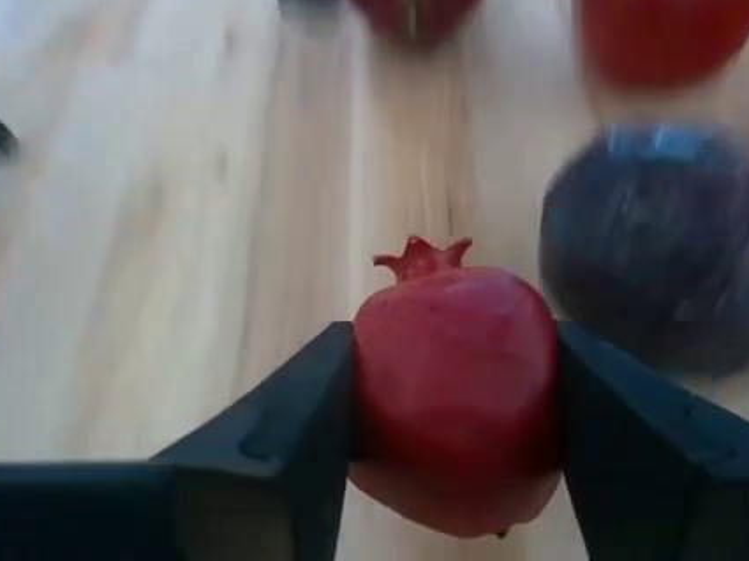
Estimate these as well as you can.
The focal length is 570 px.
**Which side of the dark purple fruit located at (682, 244) do I nudge, right or left, so it ends up closer to the middle of the image?**
right

**Pulling the dark purple fruit located at (682, 244) to centre it in the picture: is the trailing edge its right or left side?**
right

